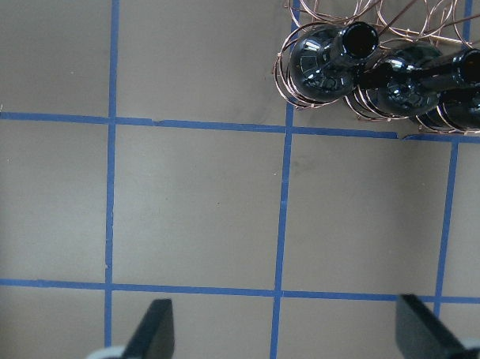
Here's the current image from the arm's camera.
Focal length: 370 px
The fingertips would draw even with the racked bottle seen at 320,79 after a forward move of 0.185 metres.
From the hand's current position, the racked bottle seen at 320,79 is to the right.
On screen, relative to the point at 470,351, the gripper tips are higher.
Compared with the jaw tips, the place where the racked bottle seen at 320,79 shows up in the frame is higher.
